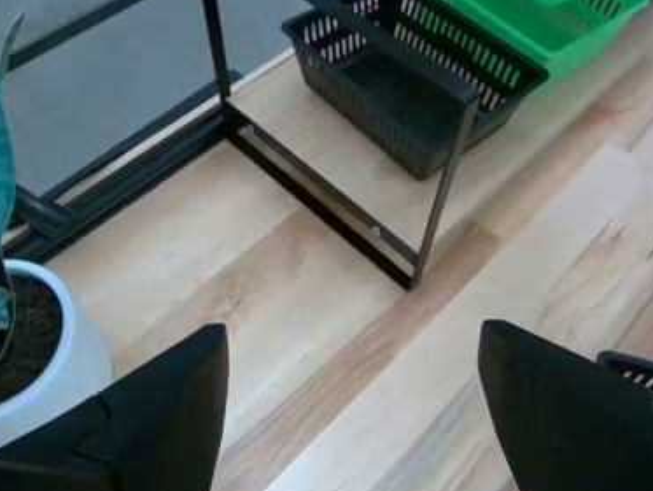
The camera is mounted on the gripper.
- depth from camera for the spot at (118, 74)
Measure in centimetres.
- 174.8 centimetres
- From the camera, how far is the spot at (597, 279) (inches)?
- 16.5 inches
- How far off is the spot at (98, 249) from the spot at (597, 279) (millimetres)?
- 366 millimetres
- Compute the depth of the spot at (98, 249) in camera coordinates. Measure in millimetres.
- 414 millimetres
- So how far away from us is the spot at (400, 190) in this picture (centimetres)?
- 40.1 centimetres
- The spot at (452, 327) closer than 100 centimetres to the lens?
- Yes
